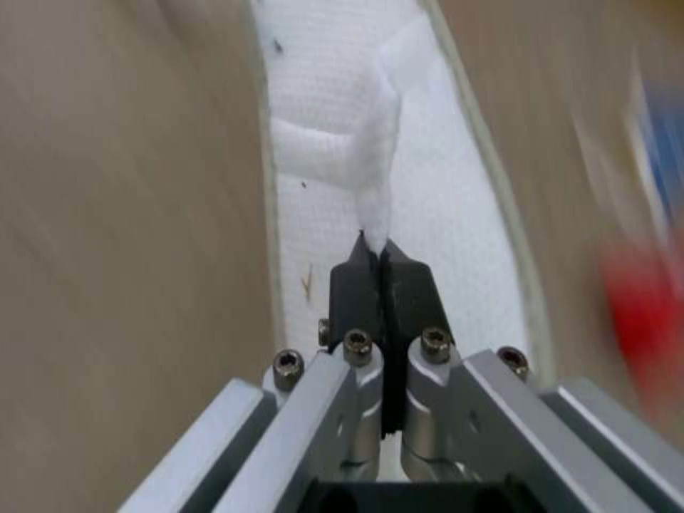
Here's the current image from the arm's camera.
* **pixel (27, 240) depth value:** 9 in
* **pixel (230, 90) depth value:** 12 in
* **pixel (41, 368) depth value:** 8 in
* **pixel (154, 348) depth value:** 8 in
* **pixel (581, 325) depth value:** 11 in
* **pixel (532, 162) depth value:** 14 in
